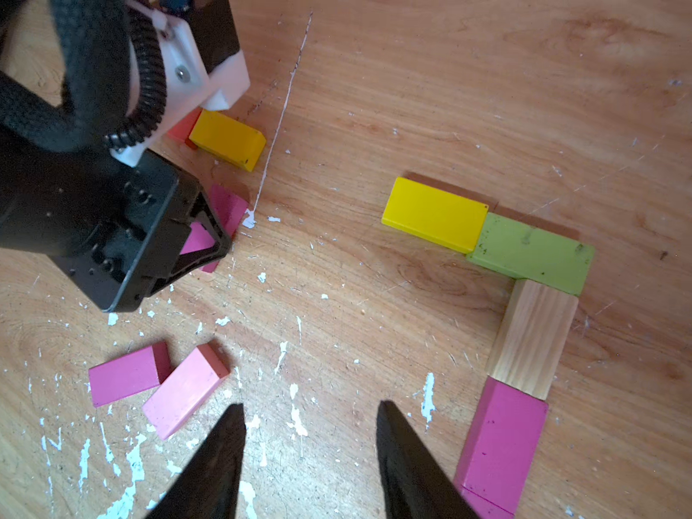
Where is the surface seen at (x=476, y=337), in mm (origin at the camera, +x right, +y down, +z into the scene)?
(84, 47, 204)

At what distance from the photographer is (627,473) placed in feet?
0.616

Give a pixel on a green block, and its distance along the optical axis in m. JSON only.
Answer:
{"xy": [531, 251], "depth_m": 0.193}

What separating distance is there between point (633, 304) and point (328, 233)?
19.3cm

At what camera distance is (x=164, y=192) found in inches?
4.97

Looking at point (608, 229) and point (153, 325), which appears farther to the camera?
point (153, 325)

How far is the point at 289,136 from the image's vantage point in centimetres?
23.5

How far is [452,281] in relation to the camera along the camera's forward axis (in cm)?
20.9

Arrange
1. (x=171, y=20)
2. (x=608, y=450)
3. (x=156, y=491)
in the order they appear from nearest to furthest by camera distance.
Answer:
1. (x=171, y=20)
2. (x=608, y=450)
3. (x=156, y=491)

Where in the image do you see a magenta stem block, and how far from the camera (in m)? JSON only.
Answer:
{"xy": [501, 444], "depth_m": 0.183}

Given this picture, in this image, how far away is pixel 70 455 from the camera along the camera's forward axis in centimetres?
22.2

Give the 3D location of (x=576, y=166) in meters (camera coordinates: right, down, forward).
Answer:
(0.150, -0.058, 0.211)

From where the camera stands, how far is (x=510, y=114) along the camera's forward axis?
219mm

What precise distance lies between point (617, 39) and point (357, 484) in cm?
33.1

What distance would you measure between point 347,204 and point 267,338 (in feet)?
0.372

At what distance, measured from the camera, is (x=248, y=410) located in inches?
8.38

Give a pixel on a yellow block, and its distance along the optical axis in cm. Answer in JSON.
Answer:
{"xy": [434, 213], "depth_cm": 20.1}

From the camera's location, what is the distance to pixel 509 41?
0.742ft

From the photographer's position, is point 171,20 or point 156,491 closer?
point 171,20

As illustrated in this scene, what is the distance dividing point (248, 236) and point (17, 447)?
274mm

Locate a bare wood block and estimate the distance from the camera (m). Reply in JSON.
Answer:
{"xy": [533, 337], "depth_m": 0.189}
